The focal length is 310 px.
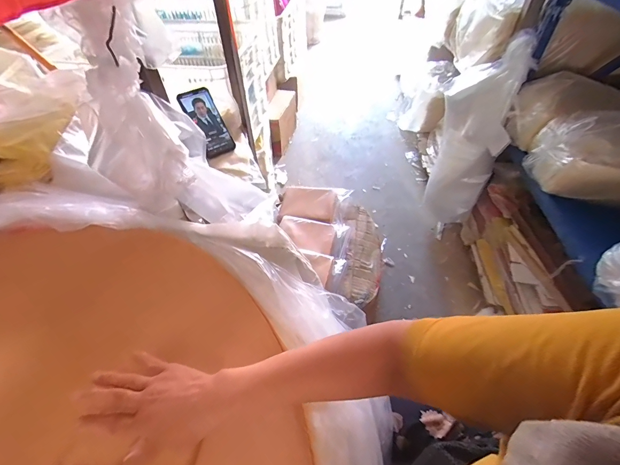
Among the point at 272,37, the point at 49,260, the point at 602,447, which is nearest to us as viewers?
the point at 602,447

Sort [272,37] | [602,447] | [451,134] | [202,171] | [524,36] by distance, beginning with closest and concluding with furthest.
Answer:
1. [602,447]
2. [202,171]
3. [524,36]
4. [451,134]
5. [272,37]

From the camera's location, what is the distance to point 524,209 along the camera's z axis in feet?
3.089

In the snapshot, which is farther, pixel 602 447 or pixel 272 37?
pixel 272 37

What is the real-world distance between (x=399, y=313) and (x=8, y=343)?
0.986m

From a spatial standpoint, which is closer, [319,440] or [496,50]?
[319,440]

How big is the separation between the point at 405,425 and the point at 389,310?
632 mm

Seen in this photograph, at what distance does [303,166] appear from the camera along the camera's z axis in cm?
169.9

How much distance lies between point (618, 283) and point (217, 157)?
85.7 cm

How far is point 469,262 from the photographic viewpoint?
119.4 cm

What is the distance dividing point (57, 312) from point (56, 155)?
1.072 ft

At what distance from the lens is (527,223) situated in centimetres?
94.2

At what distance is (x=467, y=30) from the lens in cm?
109.3

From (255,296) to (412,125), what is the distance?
66.65 inches

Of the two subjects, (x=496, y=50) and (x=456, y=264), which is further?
(x=456, y=264)

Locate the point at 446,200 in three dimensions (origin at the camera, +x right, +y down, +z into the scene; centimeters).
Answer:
(53.5, -12.7, 121.9)

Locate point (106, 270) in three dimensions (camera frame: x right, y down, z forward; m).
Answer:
(-0.368, 0.069, 0.559)

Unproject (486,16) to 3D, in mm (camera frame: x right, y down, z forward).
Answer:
(560, -683, 985)

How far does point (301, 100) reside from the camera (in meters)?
1.971

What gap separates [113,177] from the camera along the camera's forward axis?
371mm

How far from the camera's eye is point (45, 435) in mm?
394

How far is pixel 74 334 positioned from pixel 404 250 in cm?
109.6

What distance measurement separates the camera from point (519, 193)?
1.056m
